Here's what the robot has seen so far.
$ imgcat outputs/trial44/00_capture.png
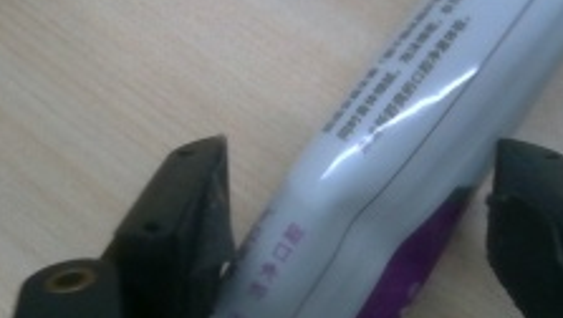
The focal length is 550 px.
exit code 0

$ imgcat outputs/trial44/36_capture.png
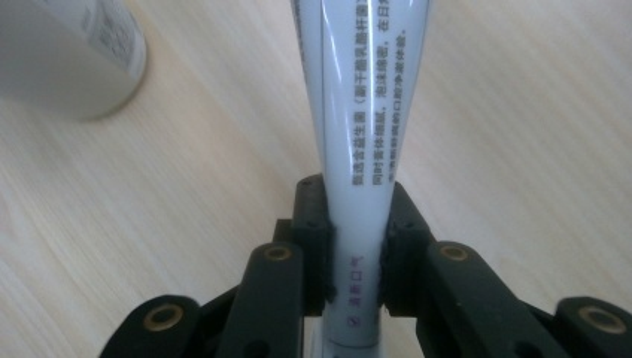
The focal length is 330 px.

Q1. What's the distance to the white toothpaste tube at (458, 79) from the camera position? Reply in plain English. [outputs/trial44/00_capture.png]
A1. I'd estimate 3.9 inches.

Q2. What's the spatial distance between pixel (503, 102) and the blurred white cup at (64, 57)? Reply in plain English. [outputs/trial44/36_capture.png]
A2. 8.5 inches or so.

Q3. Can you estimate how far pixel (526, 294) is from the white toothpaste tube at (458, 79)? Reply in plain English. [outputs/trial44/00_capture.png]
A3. Around 1.5 inches.

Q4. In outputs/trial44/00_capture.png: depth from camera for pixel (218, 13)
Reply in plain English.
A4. 5.5 inches or so.

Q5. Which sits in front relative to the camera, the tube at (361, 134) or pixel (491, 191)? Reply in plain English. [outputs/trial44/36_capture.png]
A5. The tube at (361, 134) is closest.

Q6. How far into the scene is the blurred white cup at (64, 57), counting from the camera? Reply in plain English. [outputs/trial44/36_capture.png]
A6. It's 5.2 inches away.

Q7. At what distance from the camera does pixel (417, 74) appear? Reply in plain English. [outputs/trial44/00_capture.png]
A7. Roughly 3.9 inches from the viewpoint.

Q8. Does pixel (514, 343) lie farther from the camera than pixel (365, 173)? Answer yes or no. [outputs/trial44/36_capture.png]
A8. No

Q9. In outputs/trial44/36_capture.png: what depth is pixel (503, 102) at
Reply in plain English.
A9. Around 7.2 inches.

